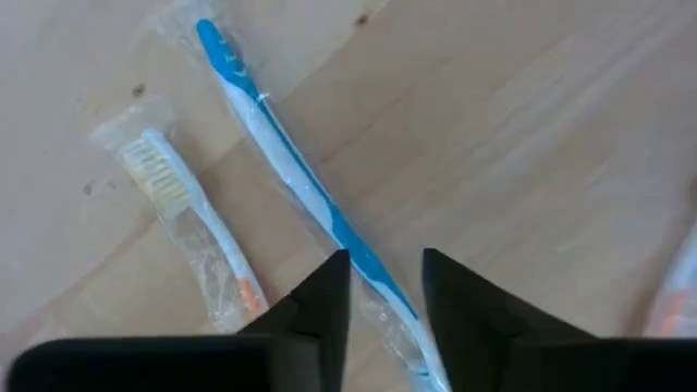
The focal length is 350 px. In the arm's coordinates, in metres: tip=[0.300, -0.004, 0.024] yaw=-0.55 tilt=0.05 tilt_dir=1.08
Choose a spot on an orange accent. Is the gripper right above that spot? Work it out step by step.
Orange accent: at (249, 295)
Where the gripper would land: (377, 223)
Offset right in the image ≈ -0.054 m
Offset up in the image ≈ -0.034 m
Image right, in the arm's axes = (cos(yaw), sin(yaw)) = (cos(-0.55), sin(-0.55)) = (0.853, -0.523)
Image up, in the arm's axes = (-sin(yaw), cos(yaw)) = (0.523, 0.853)
Move = offset right * image right + offset up * image up = -0.054 * (0.853, -0.523) + (-0.034) * (0.523, 0.853) = (-0.064, -0.001) m
Goal = tip + move = (0.300, -0.004) + (-0.064, -0.001) = (0.236, -0.005) m
Distance to move = sqrt((-0.064)^2 + (-0.001)^2) = 0.064 m
Lined up (within 0.02 m)? 0.064 >= 0.02, so no
